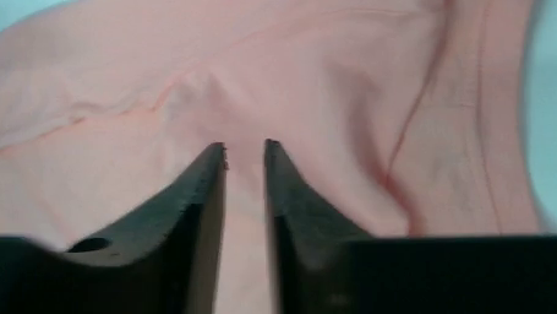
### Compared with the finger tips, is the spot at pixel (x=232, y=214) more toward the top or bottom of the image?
The spot at pixel (x=232, y=214) is nearer the bottom of the image than the finger tips.

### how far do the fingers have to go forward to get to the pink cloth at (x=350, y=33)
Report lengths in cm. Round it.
About 12 cm, forward only.

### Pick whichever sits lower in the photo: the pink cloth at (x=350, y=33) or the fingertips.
The fingertips are lower in the photo.

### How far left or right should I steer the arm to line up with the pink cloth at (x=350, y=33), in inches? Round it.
2 in to the right, approximately.

